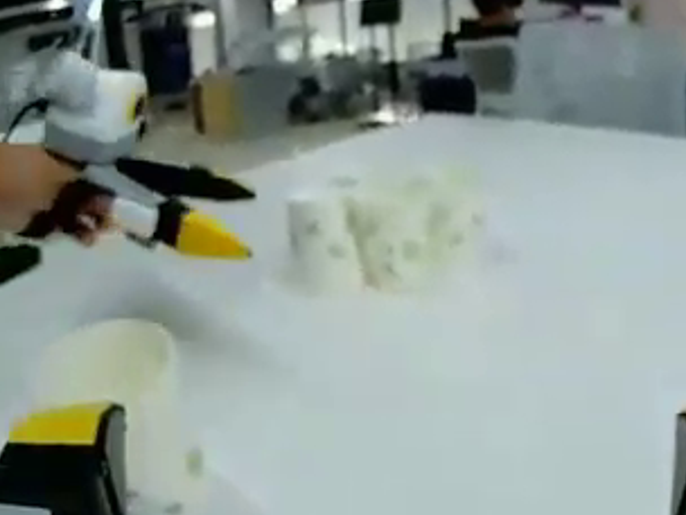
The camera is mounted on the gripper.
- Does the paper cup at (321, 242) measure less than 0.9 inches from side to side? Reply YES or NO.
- NO.
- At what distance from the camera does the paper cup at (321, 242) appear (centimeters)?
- 39.4 centimeters.
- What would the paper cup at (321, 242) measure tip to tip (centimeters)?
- 8.9 centimeters.
